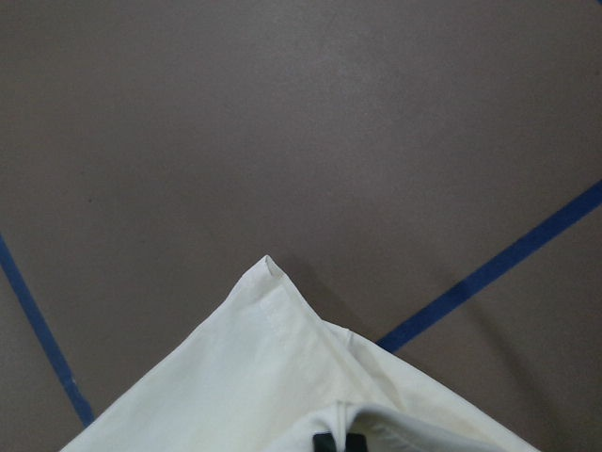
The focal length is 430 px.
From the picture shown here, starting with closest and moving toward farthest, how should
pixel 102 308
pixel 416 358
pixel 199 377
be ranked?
pixel 416 358, pixel 199 377, pixel 102 308

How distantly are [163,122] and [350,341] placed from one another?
185mm

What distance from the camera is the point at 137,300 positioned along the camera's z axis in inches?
10.78

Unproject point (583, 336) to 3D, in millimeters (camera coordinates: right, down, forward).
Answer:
(144, 57, 222)

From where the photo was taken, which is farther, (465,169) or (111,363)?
(111,363)

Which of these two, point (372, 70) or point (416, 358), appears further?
point (372, 70)

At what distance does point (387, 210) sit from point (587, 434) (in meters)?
0.151

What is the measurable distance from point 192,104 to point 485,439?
25.9 cm

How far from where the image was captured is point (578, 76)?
0.795ft

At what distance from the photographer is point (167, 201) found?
28.0 cm

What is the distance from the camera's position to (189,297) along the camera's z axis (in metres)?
0.267

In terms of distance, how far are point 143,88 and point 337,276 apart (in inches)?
7.21

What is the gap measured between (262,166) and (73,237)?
0.137 metres

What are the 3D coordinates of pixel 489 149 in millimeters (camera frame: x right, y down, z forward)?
(106, -43, 246)

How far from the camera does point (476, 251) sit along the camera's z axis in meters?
0.239

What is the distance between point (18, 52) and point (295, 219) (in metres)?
0.251

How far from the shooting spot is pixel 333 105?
268 millimetres

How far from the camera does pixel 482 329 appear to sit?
23.2cm

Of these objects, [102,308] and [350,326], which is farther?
[102,308]

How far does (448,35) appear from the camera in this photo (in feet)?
0.855

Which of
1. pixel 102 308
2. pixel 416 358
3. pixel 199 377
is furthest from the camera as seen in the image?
pixel 102 308

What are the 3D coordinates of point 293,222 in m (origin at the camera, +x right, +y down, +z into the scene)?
(-0.005, -0.001, 0.261)

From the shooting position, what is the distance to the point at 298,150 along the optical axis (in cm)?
26.8
